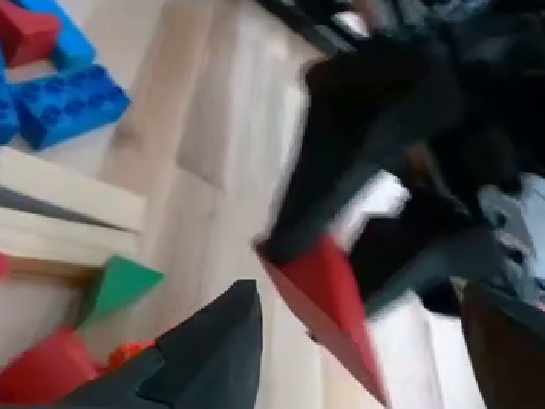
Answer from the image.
- Compute the depth of pixel x=544, y=403 in camera coordinates. (Unit: centimeters) Answer in a sentence.
- The distance between the camera and pixel x=544, y=403 comes out to 7.1 cm.
- I need the actual distance from pixel x=195, y=40 to pixel x=544, y=403, not the on-screen one. (Unit: centimeters) Tell me briefly.
- The distance of pixel x=195, y=40 from pixel x=544, y=403 is about 42.3 cm.
- What is the true 3D distance from pixel x=498, y=340 to pixel x=95, y=178? (Unit: centimeters) Answer in a sentence.
- Pixel x=95, y=178 lies at a distance from pixel x=498, y=340 of about 26.1 cm.
- Pixel x=95, y=178 — depth? (Unit: centimeters) Tell me briefly.
- The photo places pixel x=95, y=178 at a depth of 30.1 cm.
